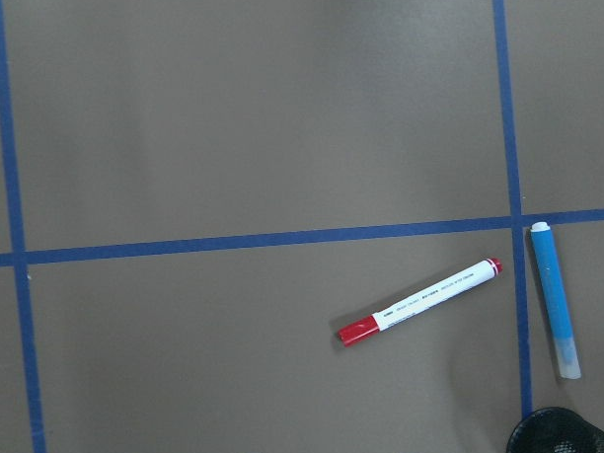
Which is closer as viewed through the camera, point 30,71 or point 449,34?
point 30,71

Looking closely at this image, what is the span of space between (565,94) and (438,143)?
0.12m

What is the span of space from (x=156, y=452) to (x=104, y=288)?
13.8 cm

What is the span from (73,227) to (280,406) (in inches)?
8.55

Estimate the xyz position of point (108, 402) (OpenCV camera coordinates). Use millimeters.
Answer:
(-153, 139, 358)

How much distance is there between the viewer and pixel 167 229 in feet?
1.19

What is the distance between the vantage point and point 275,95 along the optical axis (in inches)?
14.54

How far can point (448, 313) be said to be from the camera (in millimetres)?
384

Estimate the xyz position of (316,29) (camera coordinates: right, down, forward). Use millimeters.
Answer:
(12, -159, 372)

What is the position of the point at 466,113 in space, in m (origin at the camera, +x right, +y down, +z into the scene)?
(0.137, -0.094, 0.385)

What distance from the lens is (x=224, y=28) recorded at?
1.197 ft

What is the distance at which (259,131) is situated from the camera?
36.8 cm

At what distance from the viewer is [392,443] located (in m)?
0.38

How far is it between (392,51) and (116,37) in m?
0.22

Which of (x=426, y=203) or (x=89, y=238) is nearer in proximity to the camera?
(x=89, y=238)

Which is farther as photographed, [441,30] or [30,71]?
[441,30]

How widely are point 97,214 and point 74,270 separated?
47 mm

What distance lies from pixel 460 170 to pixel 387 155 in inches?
2.50

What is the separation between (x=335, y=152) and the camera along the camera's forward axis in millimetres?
374

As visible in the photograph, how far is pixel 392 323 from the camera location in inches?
14.38

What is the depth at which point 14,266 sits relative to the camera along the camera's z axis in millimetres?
351
